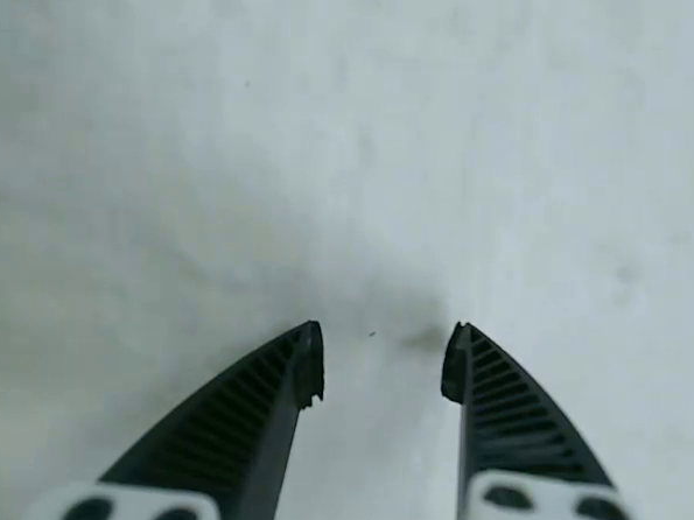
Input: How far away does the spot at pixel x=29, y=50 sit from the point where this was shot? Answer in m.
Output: In this image, the depth of the spot at pixel x=29, y=50 is roughly 0.117 m.
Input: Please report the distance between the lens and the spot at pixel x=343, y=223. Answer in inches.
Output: Along the camera's viewing axis, the spot at pixel x=343, y=223 is 5.4 in out.
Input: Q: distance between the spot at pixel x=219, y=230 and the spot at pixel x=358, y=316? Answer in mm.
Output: The distance of the spot at pixel x=219, y=230 from the spot at pixel x=358, y=316 is about 43 mm.
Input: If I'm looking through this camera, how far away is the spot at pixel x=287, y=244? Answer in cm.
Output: Relative to the camera, the spot at pixel x=287, y=244 sits at a depth of 13.5 cm.
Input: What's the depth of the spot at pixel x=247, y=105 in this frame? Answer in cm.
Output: The spot at pixel x=247, y=105 appears at a camera distance of 12.7 cm.
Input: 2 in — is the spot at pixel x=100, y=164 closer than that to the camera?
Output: no
